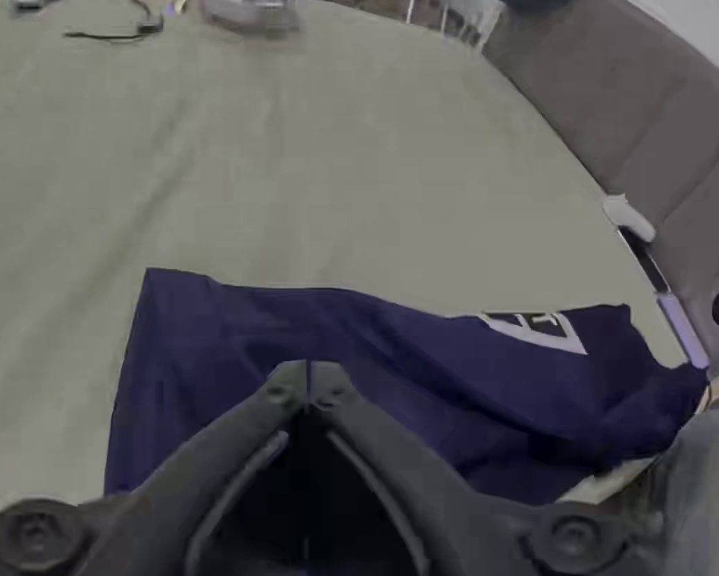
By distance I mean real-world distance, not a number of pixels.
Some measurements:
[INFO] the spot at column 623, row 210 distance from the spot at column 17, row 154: 994 millimetres
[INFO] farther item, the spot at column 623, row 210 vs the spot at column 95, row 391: the spot at column 623, row 210
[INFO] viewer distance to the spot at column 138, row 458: 214 millimetres
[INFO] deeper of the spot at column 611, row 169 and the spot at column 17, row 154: the spot at column 611, row 169
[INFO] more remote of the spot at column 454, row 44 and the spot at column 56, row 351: the spot at column 454, row 44
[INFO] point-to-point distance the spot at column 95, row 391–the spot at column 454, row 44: 1214 millimetres
